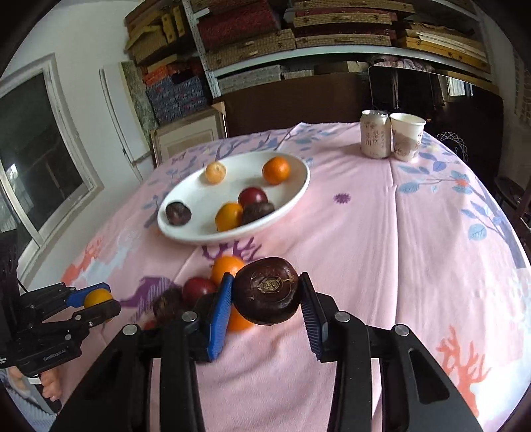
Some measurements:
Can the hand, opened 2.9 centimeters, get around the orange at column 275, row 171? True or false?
False
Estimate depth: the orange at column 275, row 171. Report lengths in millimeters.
About 315 millimeters.
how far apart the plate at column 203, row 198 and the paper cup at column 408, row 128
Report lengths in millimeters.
Best guess: 397 millimeters.
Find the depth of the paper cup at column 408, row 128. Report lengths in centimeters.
26.5 centimeters.
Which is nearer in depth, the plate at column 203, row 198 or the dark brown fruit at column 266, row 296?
The dark brown fruit, it seems.
